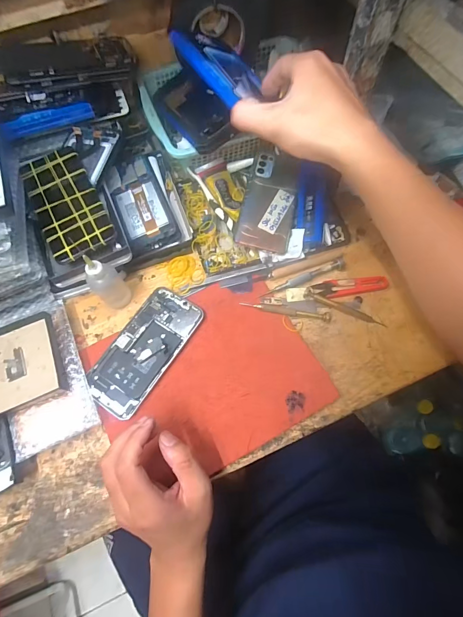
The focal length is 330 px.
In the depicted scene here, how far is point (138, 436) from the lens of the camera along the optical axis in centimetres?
28.6

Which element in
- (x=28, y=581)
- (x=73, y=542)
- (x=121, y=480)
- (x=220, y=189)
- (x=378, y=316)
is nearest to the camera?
(x=121, y=480)

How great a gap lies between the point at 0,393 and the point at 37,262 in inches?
6.03

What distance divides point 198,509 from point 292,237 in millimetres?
329

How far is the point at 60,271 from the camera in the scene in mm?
394

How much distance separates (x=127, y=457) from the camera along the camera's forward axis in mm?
275

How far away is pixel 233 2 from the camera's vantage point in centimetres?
45.3

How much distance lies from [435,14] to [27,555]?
0.634 meters

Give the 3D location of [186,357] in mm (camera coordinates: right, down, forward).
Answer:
(-55, 60, 401)

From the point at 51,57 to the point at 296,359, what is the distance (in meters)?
0.489

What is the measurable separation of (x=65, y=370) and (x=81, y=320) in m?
0.078

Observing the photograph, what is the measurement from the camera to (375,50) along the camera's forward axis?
331 mm

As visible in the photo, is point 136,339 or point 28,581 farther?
point 28,581

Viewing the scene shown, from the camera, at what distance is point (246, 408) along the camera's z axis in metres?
0.380

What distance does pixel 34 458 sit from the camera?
0.369m

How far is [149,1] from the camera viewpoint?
0.437 meters

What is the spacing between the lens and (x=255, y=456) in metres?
0.362

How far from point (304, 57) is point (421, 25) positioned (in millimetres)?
119

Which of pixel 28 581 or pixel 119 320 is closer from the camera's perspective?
pixel 119 320

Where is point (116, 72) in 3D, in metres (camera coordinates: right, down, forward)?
(-0.148, -0.306, 0.424)

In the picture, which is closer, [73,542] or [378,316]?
[73,542]

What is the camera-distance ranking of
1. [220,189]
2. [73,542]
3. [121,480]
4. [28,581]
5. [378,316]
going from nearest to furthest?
[121,480], [73,542], [378,316], [220,189], [28,581]

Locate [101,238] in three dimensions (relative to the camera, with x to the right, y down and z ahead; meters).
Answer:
(-0.151, -0.082, 0.381)
